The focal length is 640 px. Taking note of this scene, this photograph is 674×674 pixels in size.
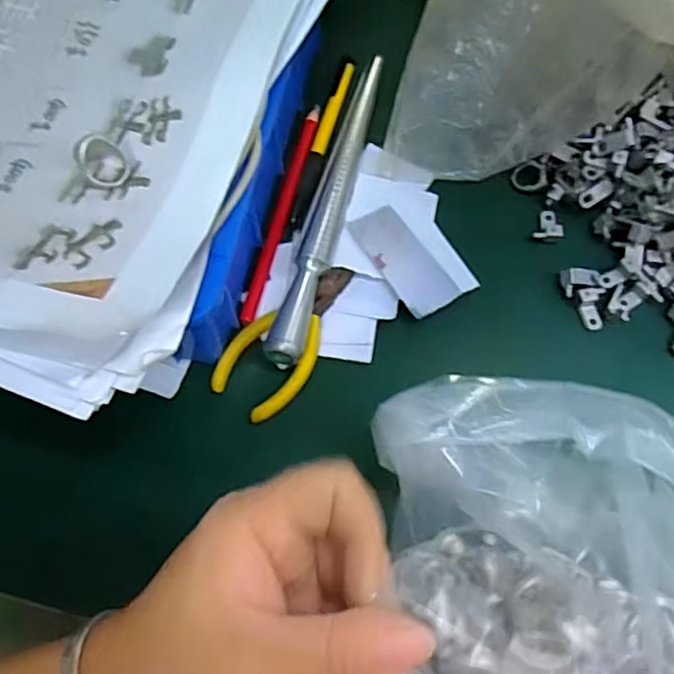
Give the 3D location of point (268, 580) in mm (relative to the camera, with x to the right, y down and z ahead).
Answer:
(-21, 76, 198)

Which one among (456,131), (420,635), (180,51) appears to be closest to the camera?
(420,635)

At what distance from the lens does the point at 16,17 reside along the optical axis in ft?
1.077

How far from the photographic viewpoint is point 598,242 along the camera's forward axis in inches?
15.63

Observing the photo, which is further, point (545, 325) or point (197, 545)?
point (545, 325)

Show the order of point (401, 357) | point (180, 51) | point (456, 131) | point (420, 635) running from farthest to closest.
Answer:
1. point (456, 131)
2. point (401, 357)
3. point (180, 51)
4. point (420, 635)

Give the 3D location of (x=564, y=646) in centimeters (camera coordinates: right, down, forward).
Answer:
(7.9, 10.8, 22.2)

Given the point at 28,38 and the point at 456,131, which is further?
the point at 456,131

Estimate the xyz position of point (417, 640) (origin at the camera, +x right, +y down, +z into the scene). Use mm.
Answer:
(24, 91, 191)

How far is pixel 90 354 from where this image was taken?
10.02 inches

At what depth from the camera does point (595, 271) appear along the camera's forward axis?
1.271 ft

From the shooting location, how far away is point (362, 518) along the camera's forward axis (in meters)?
0.203

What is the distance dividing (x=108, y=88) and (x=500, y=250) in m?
0.241

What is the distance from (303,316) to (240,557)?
17.8 cm

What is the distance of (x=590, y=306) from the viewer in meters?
0.378

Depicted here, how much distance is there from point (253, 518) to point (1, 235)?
0.173 m

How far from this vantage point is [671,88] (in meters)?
0.374

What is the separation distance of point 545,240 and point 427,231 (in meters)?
0.073

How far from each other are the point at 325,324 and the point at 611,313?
0.168 metres

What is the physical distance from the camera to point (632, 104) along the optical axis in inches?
14.89

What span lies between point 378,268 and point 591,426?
14.9 cm

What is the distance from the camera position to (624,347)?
375 mm

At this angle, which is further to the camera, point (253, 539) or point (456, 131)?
point (456, 131)
